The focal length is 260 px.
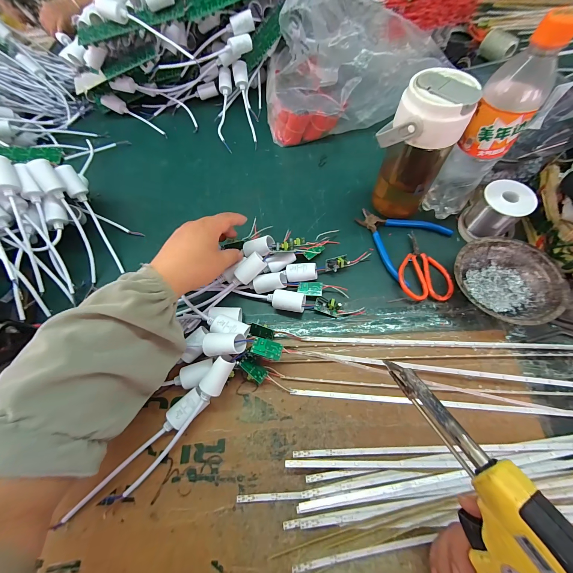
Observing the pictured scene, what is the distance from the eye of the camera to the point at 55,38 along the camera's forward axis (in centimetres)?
78.6

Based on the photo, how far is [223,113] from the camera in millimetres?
567

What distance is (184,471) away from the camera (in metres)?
0.295

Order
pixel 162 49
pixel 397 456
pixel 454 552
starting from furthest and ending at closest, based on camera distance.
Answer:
pixel 162 49, pixel 397 456, pixel 454 552

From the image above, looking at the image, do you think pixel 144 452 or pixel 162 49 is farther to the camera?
pixel 162 49

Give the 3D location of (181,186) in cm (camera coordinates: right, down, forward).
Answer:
(-20.4, -19.4, 49.9)

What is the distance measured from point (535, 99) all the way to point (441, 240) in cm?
19.1

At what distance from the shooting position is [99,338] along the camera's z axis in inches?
9.24

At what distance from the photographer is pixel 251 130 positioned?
0.556 m

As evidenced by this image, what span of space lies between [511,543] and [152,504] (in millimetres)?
326

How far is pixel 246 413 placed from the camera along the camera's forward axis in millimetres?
318

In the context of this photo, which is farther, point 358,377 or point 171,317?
point 358,377

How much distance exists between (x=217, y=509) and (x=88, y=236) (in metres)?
0.428

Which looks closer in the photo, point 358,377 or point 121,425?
point 121,425

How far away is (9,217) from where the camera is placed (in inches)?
14.61

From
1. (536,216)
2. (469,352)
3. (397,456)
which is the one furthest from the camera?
(536,216)

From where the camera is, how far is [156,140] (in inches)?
22.09

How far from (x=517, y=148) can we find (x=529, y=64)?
224 millimetres

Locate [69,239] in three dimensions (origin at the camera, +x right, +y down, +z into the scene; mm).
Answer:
(-341, -73, 404)

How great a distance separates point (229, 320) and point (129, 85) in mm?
586

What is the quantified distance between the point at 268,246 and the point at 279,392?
0.650 feet

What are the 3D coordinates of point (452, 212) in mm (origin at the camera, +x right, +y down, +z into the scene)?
(273, -122, 424)

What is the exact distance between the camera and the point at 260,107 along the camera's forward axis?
593 mm
